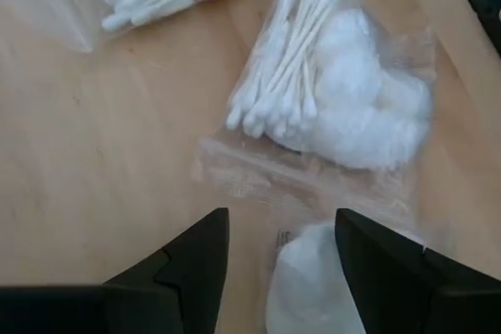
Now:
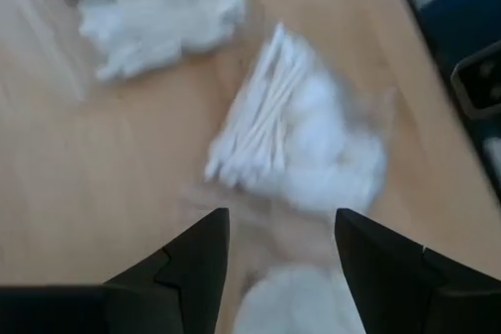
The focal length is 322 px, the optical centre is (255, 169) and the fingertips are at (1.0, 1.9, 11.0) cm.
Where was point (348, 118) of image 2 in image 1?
[383, 58]
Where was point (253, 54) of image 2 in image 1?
out of view
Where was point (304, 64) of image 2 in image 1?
[331, 0]
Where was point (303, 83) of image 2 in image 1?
[330, 21]
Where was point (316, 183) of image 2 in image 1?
[353, 130]
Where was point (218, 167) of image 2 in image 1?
[241, 114]
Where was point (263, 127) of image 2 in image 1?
[289, 69]
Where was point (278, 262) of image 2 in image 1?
[313, 220]
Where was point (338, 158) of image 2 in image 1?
[375, 101]
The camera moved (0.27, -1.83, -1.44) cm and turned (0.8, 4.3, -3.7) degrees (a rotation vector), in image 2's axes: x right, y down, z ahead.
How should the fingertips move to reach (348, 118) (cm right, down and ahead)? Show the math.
Match in image 1: (383, 58)
Lens distortion: small
Without the rotation = (383, 58) rotated by (-0.8, -4.3, 3.7) degrees = (362, 73)
Disparity in y = 73 - 118 = -45 px
Pixels from centre = 73 - 169 = -96 px
Depth = (focal length · move down - pixels from centre · move ahead) / disparity = (322 · (-1.83) - (-96) · (-1.44)) / (-45) = (-589.26 - 138.24) / (-45) = -727.5 / (-45) = 16.2 cm
Right of the camera = (x - centre x) · depth / focal length = (348 - 255) · 16.2 / 322 = 4.7 cm
Down from the camera = (y - centre y) · depth / focal length = (118 - 169) · 16.2 / 322 = -2.6 cm
From the fingertips = (right, down, depth) - fingertips = (4.7, -2.6, 16.2) - (1.0, 1.9, 11.0) = (3.7, -4.5, 5.2) cm
Between the fingers? no
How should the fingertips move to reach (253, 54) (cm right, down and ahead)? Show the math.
Match in image 1: out of view, so can't triangulate
Depth by eye ≈ 17.6 cm
Right of the camera = (x - centre x) · depth / focal length = (253 - 255) · 17.6 / 322 = -0.1 cm
Down from the camera = (y - centre y) · depth / focal length = (54 - 169) · 17.6 / 322 = -6.3 cm
From the fingertips = (right, down, depth) - fingertips = (-0.1, -6.3, 17.6) - (1.0, 1.9, 11.0) = (-1.1, -8.2, 6.6) cm
Between the fingers? no
